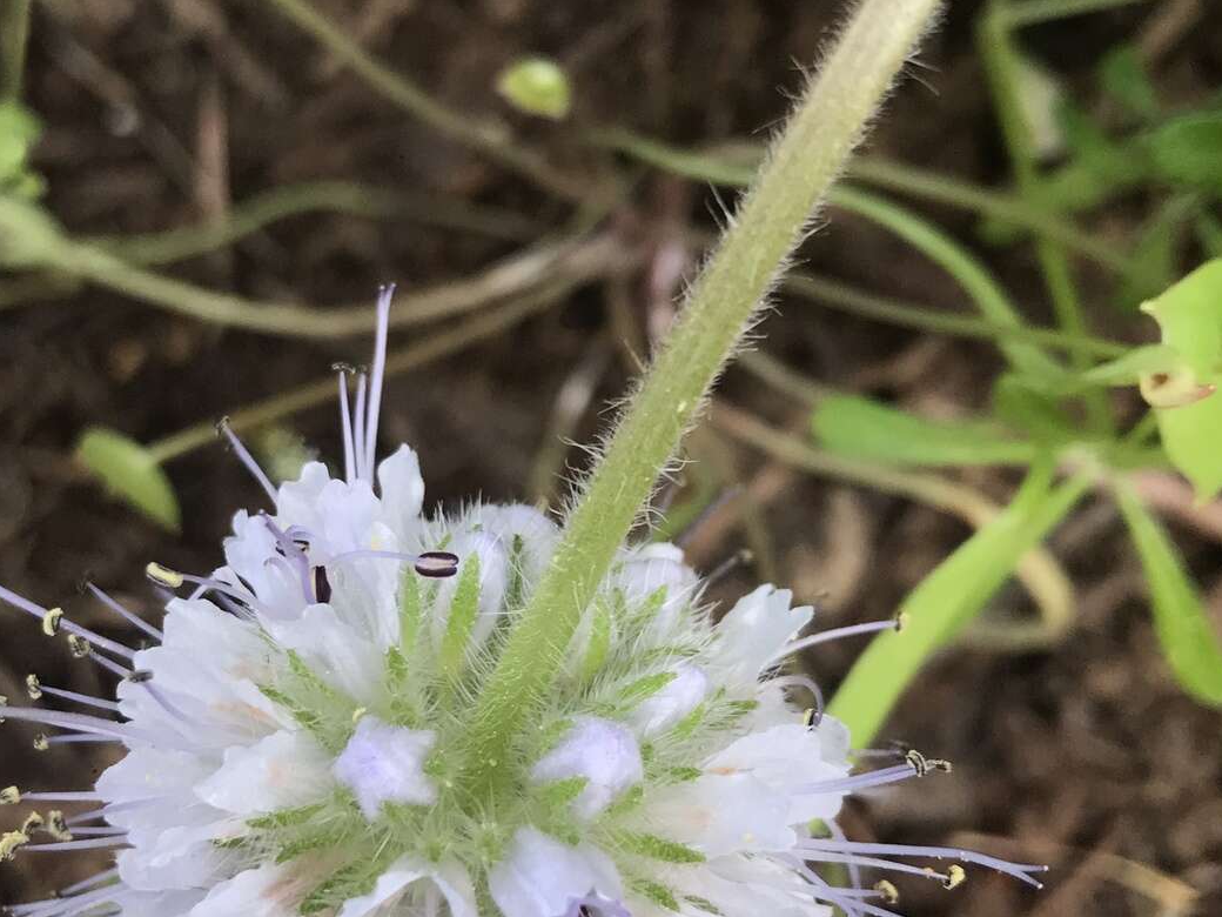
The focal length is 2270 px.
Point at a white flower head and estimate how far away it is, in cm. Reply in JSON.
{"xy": [443, 874], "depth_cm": 7.7}
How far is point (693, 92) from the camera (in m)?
0.127
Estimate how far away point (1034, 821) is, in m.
0.126
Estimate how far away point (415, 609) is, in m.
0.080
